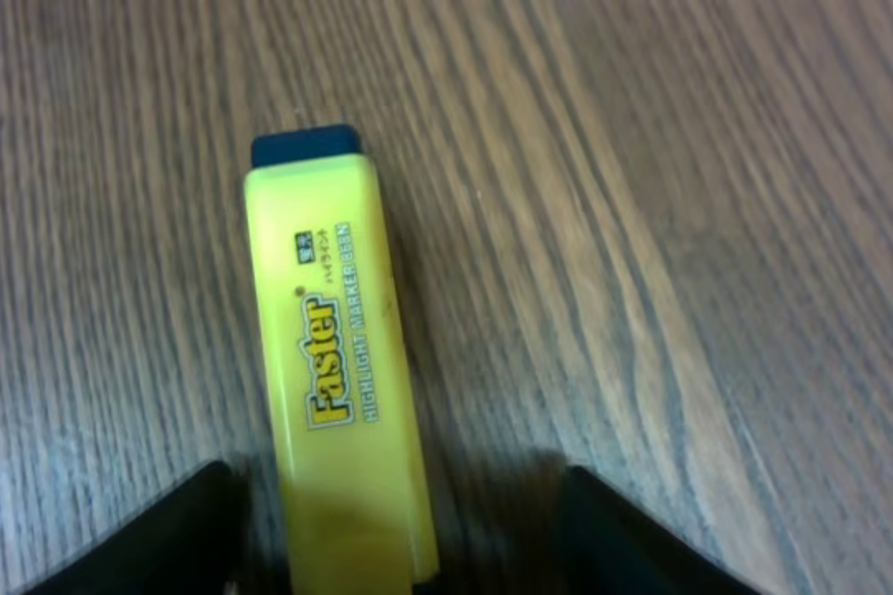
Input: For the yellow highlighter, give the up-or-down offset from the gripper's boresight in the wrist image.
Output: Up 2.4cm.
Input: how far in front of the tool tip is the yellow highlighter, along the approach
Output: 0.6cm.
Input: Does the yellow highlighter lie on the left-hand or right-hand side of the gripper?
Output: Left.
